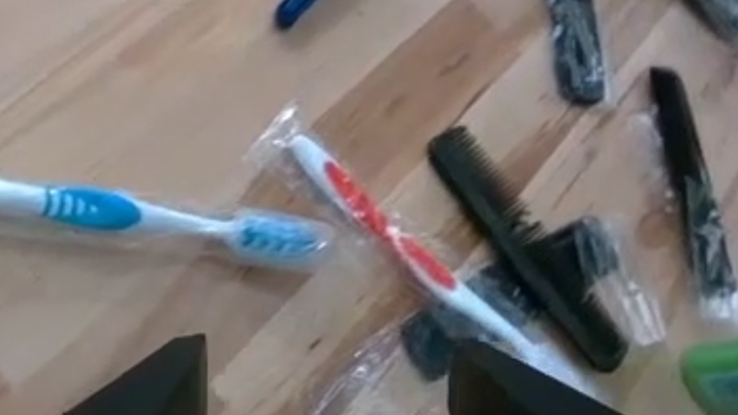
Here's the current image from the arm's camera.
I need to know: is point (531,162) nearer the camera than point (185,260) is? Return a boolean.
False
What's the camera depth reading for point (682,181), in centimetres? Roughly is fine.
38
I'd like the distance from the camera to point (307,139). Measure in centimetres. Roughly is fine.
28
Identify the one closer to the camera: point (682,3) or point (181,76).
point (181,76)
